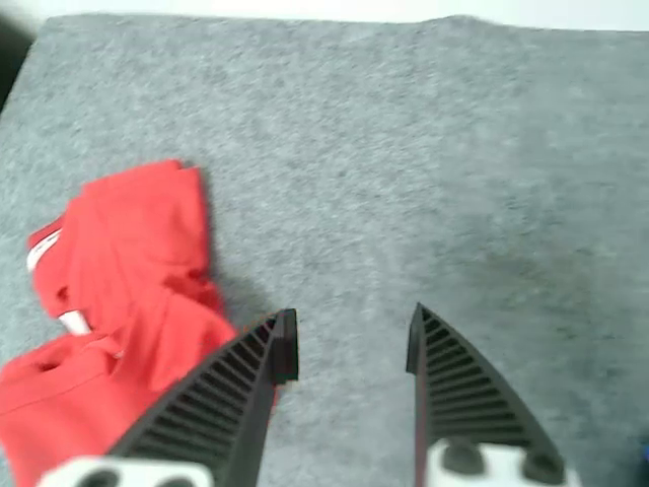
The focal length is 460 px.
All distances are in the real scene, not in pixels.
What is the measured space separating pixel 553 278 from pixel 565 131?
0.097 meters

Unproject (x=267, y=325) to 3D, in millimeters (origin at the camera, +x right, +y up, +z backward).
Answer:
(-15, -22, -124)

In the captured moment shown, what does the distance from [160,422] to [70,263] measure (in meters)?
0.254

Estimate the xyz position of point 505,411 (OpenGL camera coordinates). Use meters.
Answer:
(0.035, -0.032, -0.088)

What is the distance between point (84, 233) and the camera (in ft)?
1.001

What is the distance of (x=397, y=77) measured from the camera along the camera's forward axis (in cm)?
32.8

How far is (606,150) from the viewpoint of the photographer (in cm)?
28.3

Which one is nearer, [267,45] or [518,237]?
[518,237]

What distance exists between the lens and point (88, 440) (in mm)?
259

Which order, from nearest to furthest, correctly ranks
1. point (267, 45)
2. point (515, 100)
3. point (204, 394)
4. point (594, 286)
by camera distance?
point (204, 394)
point (594, 286)
point (515, 100)
point (267, 45)

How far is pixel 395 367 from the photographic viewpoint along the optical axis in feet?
0.872

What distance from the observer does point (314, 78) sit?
0.342 meters

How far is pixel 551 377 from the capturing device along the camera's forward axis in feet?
0.823

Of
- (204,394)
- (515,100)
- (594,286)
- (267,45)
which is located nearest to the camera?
(204,394)

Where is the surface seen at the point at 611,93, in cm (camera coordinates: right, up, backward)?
(18.5, 9.6, -29.3)

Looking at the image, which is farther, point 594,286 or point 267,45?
point 267,45

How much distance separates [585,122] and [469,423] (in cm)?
27.1

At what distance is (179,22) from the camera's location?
0.387m

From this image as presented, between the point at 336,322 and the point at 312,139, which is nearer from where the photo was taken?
the point at 336,322

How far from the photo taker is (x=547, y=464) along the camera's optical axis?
0.073 meters

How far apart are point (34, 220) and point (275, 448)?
0.829 ft

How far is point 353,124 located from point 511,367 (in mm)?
187

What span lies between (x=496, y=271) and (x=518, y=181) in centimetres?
6.1
